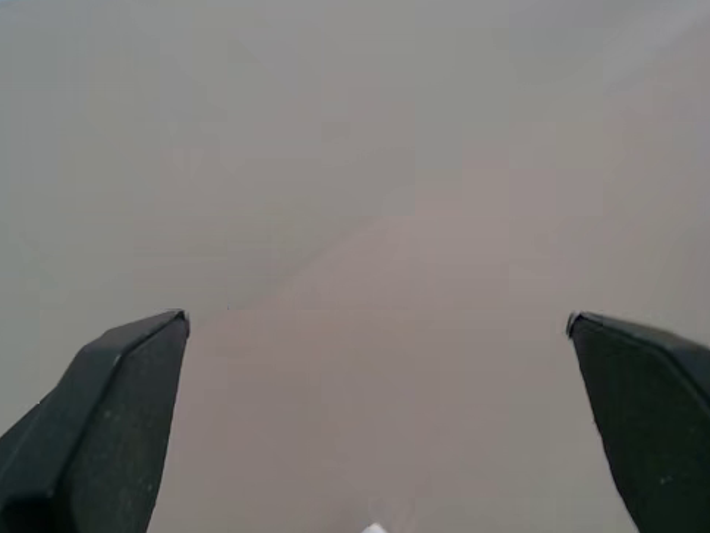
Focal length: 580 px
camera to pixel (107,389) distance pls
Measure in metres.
0.067
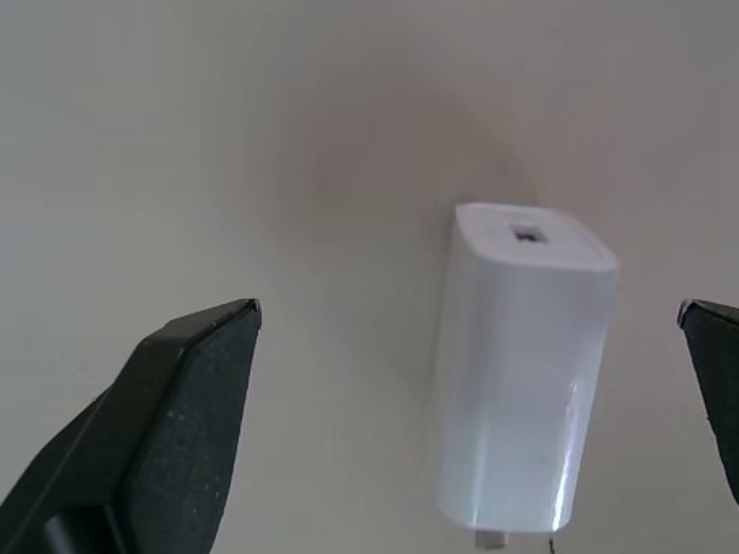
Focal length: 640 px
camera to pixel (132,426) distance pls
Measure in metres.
0.066
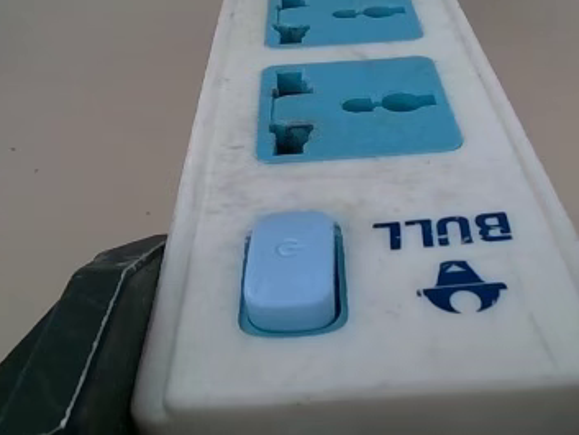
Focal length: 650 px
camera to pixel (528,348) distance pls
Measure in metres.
0.068
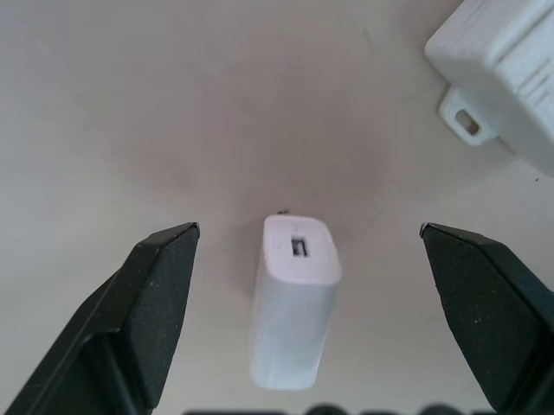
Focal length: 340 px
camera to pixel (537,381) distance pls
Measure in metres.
0.060
